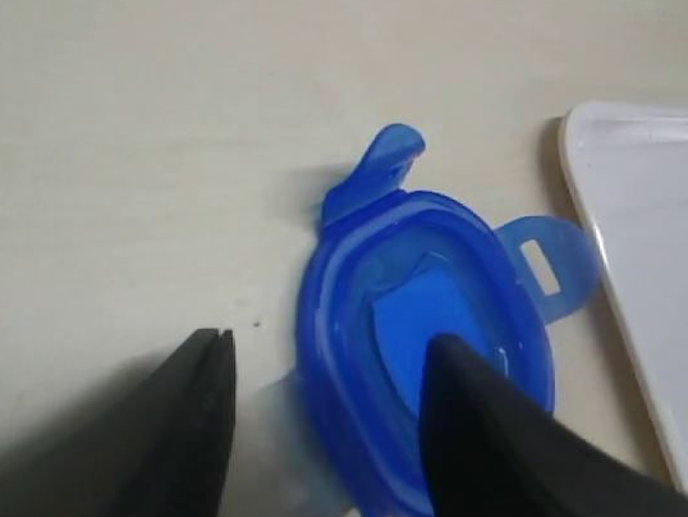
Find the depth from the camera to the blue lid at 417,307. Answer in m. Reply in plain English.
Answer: The range from the camera to the blue lid at 417,307 is 0.170 m.
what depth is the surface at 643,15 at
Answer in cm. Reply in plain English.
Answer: The estimated depth of the surface at 643,15 from the camera is 33.0 cm.
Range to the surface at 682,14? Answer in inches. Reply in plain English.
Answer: The range from the camera to the surface at 682,14 is 14.3 in.
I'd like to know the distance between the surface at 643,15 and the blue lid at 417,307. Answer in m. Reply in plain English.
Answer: Going straight from the surface at 643,15 to the blue lid at 417,307 covers 0.253 m.
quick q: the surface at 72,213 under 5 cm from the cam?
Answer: No.
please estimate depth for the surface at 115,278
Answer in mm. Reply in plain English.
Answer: The distance between the lens and the surface at 115,278 is 126 mm.
